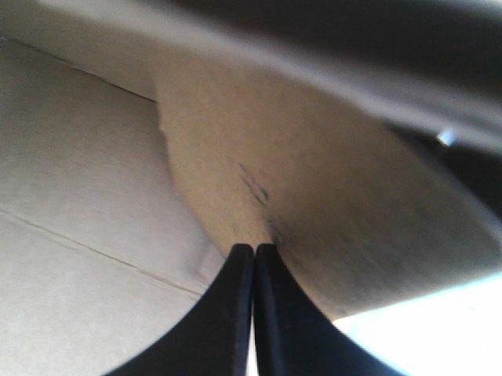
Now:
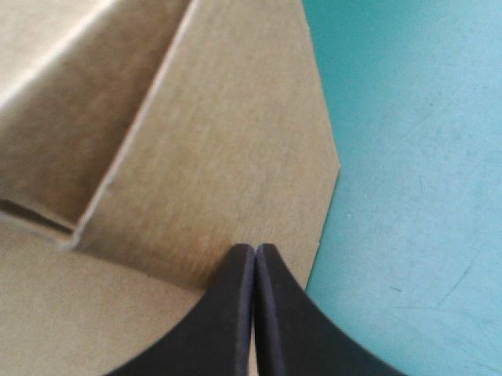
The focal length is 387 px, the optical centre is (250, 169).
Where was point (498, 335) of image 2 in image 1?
out of view
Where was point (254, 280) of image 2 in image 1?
on the gripper
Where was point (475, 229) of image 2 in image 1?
out of view
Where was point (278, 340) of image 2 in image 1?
on the gripper
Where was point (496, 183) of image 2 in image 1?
out of view
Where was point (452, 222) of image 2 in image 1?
out of view
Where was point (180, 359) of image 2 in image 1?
on the gripper
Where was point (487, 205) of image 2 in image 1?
out of view
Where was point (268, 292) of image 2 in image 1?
on the gripper
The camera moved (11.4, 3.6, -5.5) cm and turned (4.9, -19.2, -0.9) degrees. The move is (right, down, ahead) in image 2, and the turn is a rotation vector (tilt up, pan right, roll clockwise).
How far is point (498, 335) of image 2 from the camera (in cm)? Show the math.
Match in image 1: out of view, so can't triangulate
Depth ≈ 19.5 cm
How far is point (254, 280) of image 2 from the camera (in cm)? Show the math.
Match in image 1: it moves with the camera, so can't triangulate
Depth ≈ 10.0 cm
